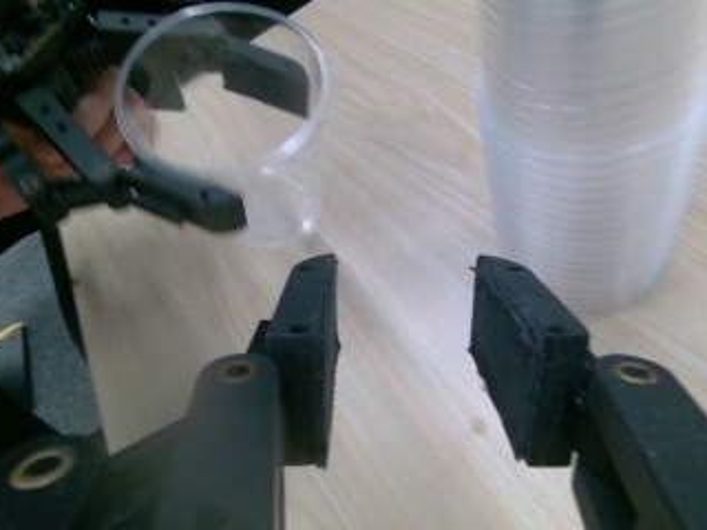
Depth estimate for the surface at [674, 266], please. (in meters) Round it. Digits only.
0.20

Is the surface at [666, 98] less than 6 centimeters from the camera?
No

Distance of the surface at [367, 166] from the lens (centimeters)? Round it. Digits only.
30

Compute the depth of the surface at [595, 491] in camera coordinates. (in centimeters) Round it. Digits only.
7

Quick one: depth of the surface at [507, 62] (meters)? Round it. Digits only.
0.13

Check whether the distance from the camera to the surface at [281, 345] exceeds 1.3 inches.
Yes

